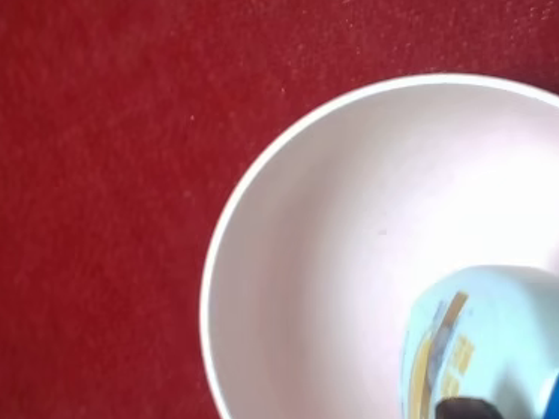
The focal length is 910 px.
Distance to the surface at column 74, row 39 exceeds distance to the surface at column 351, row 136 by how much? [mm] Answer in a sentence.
The gap is 63 mm.
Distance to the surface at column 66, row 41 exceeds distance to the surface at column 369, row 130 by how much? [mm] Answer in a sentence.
The gap is 64 mm.
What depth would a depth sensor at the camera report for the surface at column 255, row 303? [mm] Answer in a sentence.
It's roughly 287 mm from the lens.
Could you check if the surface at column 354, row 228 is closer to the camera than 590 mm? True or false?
True
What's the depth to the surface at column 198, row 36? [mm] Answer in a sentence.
That's 330 mm.
